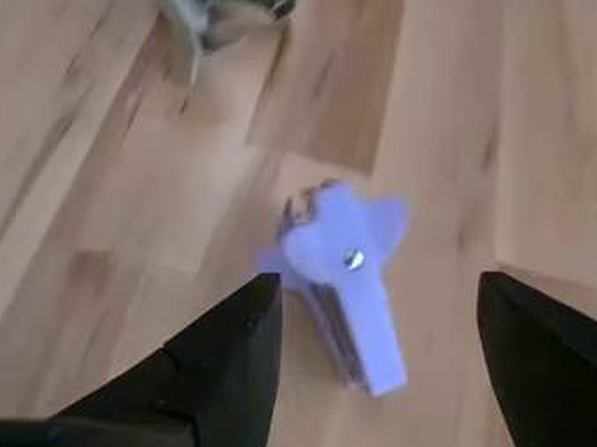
Is the gap between the fingertips and the remover smaller than 12 millimeters? Yes or no? no
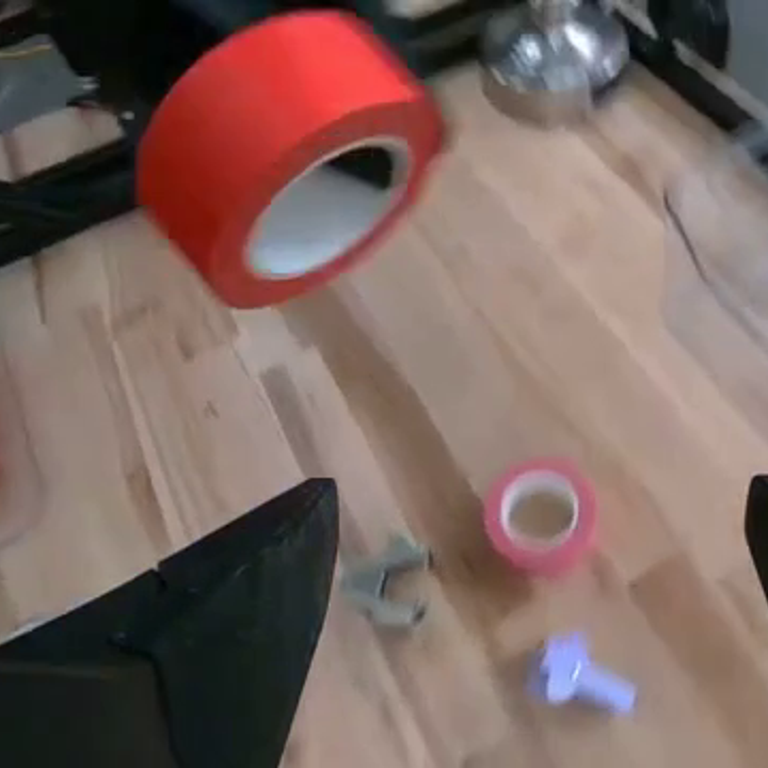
Is the gap between the fingertips and the red-orange roll at (284, 156) smaller than 30 millimeters? Yes or no? no
